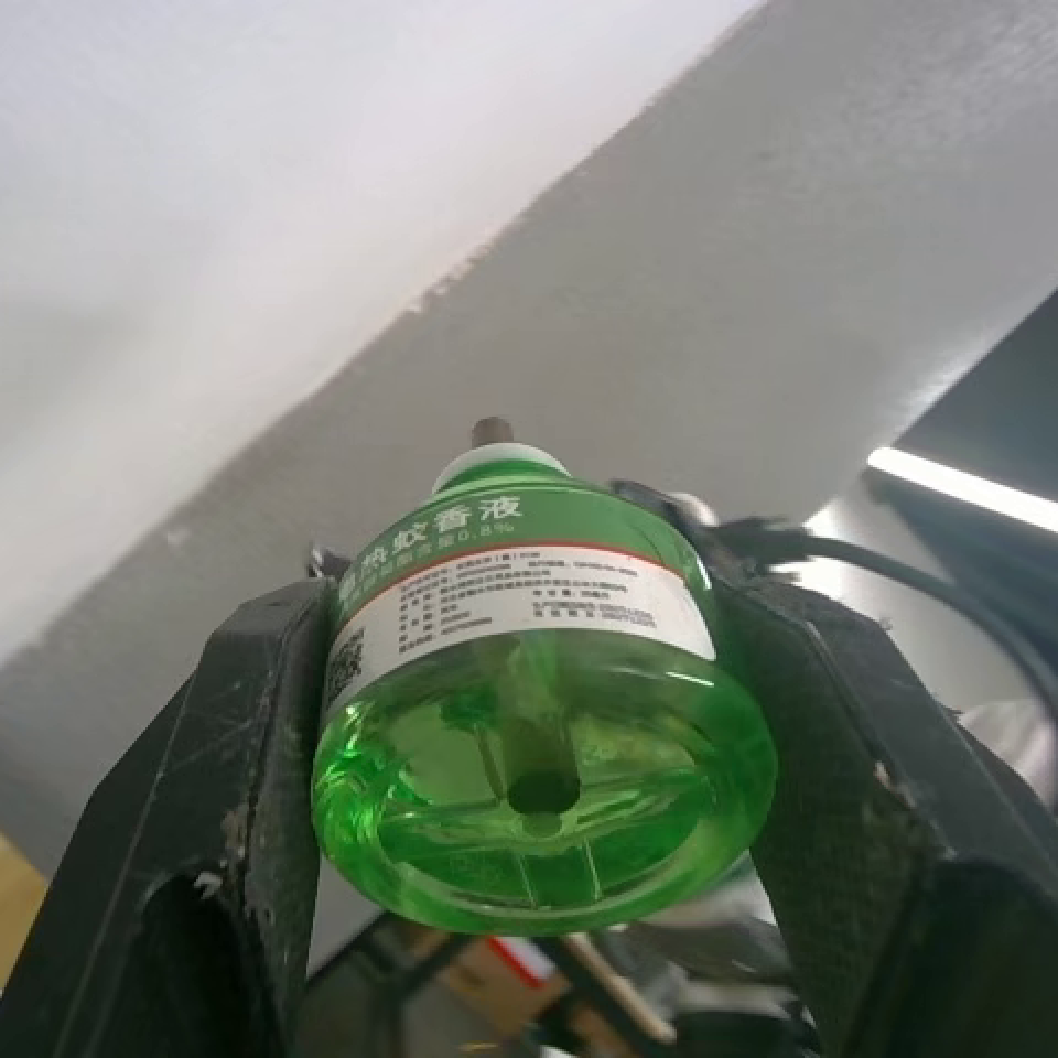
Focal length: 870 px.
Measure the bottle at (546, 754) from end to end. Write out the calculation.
Real size ≈ 4.6 cm
Edges: (523, 934), (582, 484)
Apparent size = √((582 - 523)² + (934 - 484)²) = 454 px
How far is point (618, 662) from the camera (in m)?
0.070
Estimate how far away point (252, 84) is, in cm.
22.7
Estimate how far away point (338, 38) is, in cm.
23.9
